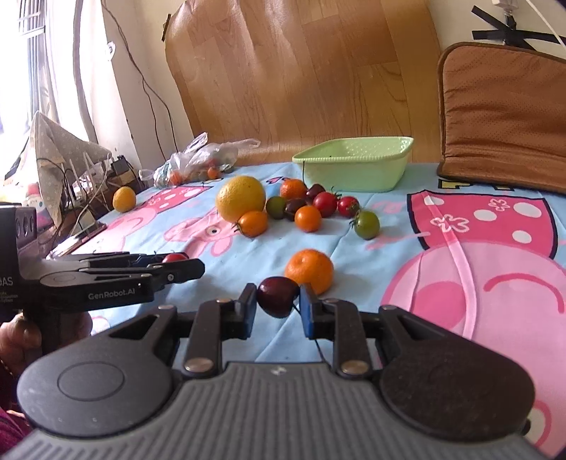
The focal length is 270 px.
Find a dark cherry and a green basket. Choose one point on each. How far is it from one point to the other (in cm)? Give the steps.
Dark cherry: at (277, 297), depth ≈ 13.3 cm
Green basket: at (353, 166), depth ≈ 33.2 cm
Difference in the image plane ≈ 15.4 cm
Depth difference = 33.2 − 13.3 = 19.9 cm
Straight-line distance = √(difference in the image plane² + depth difference²) = √(15.4² + 19.9²) = 25.2 cm
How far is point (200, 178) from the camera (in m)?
0.66
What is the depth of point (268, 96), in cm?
60.3
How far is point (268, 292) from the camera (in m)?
0.14
